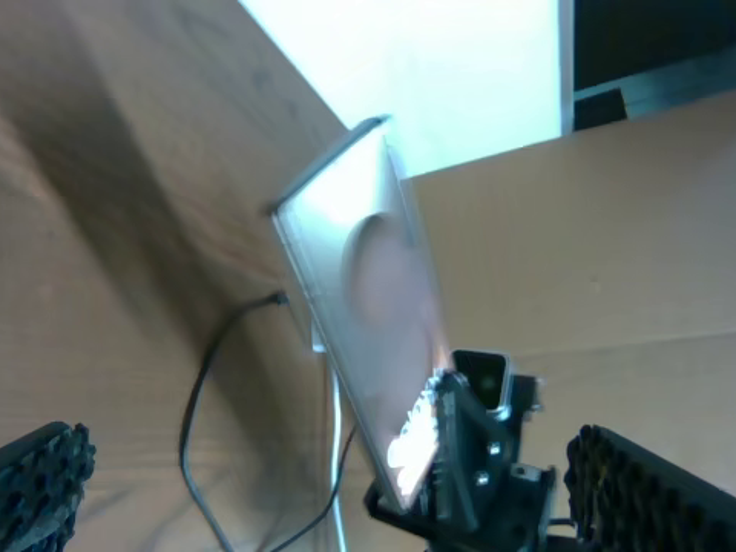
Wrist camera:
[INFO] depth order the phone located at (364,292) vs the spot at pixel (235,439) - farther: The spot at pixel (235,439)
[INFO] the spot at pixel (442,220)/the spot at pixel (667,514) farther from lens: The spot at pixel (442,220)
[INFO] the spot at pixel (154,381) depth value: 14.5 inches
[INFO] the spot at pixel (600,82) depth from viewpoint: 38.2 inches
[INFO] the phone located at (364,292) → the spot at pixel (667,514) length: 5.3 inches
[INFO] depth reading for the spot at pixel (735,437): 31.1 inches
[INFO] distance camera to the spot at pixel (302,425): 22.5 inches
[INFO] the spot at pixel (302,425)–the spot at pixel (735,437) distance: 26.4 inches
